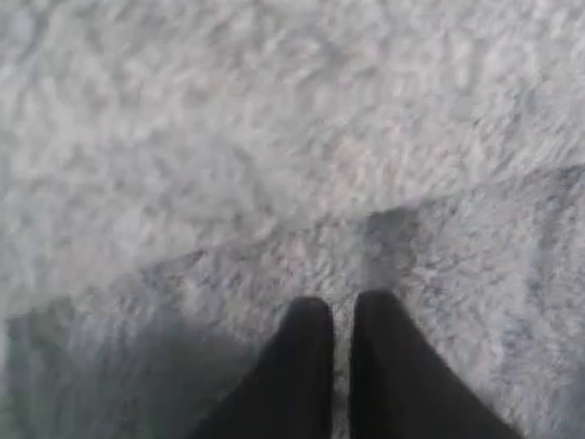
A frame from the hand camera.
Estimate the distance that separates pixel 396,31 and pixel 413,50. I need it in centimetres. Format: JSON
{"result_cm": 0.5}
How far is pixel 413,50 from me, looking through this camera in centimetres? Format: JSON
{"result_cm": 14.0}
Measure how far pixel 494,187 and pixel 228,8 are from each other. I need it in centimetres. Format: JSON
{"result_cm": 5.9}
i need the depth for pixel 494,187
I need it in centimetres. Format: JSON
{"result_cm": 14.6}
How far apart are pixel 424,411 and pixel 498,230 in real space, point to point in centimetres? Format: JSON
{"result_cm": 7.0}
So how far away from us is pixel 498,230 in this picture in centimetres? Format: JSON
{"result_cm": 14.5}
